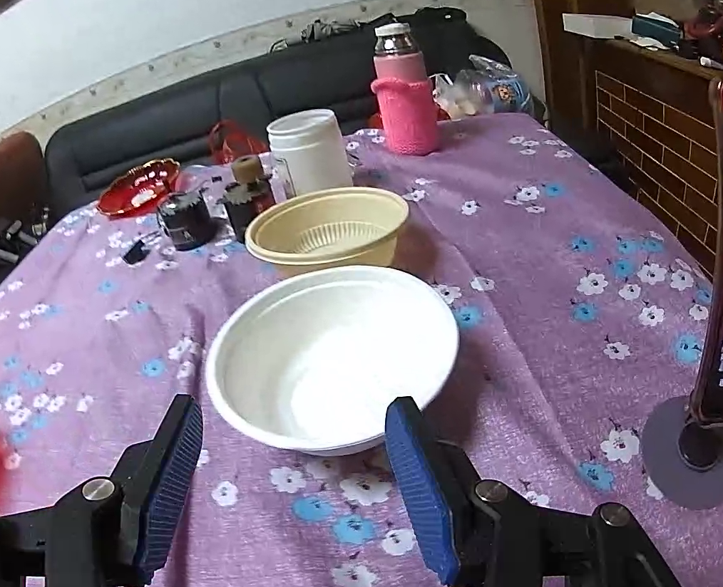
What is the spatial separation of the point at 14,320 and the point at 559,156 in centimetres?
74.4

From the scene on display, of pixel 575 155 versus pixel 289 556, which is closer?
pixel 289 556

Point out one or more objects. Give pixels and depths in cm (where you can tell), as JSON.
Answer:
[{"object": "beige strainer bowl", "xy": [327, 230], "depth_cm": 44.5}, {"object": "white bowl", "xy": [334, 358], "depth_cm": 30.8}, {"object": "stand", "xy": [695, 471]}]

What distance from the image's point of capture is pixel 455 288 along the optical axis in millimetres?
358

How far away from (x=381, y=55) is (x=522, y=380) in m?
0.459

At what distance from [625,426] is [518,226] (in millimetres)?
232

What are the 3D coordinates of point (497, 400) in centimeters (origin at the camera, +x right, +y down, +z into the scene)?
(8.8, 6.7, 26.4)

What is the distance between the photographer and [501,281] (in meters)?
0.355

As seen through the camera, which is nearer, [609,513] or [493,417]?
[609,513]

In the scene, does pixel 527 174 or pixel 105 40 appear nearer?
pixel 527 174

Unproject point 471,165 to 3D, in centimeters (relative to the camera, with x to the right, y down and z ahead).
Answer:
(14.5, -16.2, 53.4)

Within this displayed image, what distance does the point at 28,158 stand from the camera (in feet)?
4.735

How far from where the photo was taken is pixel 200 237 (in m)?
0.498

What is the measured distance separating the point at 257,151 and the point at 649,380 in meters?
0.927

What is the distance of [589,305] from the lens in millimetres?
314

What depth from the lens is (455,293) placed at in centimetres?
35.1

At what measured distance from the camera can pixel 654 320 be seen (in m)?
0.285

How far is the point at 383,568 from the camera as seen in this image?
192 millimetres
